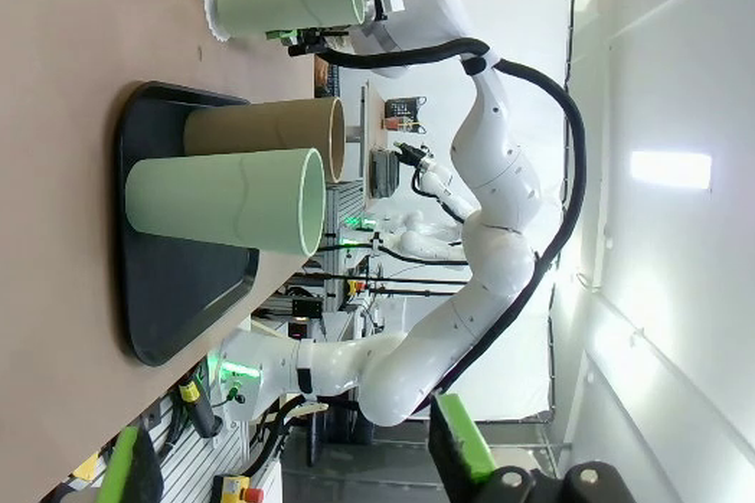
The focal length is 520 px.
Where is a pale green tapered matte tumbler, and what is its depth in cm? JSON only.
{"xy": [260, 201], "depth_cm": 37.0}
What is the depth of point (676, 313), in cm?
242.2
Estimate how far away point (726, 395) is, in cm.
183.2
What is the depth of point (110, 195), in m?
0.405
